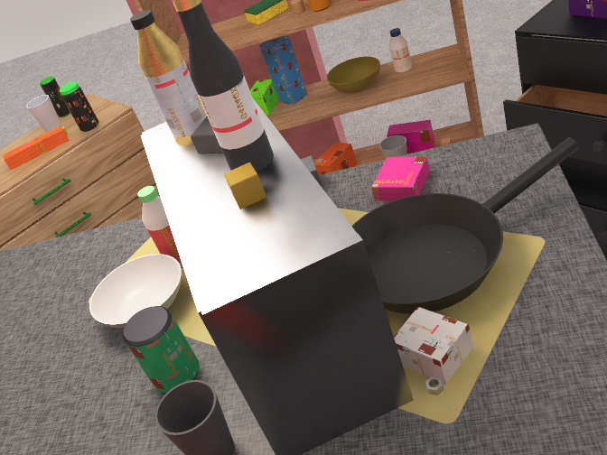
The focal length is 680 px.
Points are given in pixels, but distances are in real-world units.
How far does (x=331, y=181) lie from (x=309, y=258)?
59.2 centimetres

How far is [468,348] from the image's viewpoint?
0.865m

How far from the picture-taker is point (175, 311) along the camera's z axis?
110.3 centimetres

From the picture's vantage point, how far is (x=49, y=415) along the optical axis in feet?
3.280

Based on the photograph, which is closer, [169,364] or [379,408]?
[379,408]

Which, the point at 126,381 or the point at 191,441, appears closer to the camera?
the point at 191,441

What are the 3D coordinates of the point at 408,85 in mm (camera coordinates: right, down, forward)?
(304, -412, 1982)

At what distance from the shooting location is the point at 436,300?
2.948ft

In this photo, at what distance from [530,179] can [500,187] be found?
9.4 cm

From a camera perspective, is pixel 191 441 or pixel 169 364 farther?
pixel 169 364

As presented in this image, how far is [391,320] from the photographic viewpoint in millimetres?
953

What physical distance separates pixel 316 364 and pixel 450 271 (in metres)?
0.319

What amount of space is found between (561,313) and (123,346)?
65.2 cm

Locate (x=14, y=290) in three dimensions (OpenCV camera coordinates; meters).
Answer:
(-0.565, 0.123, 1.299)

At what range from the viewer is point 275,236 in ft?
2.413

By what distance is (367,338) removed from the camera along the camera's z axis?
0.758 m

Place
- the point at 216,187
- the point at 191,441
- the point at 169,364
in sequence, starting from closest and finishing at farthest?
1. the point at 191,441
2. the point at 216,187
3. the point at 169,364

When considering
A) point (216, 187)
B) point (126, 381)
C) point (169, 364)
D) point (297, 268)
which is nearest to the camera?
point (297, 268)

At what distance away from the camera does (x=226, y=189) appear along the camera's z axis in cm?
84.2

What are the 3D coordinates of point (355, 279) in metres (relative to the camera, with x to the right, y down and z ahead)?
(0.054, 0.054, 0.709)

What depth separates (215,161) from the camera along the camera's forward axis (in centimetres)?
90.7

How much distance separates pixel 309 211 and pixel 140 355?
340 millimetres

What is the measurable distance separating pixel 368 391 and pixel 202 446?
0.678 ft
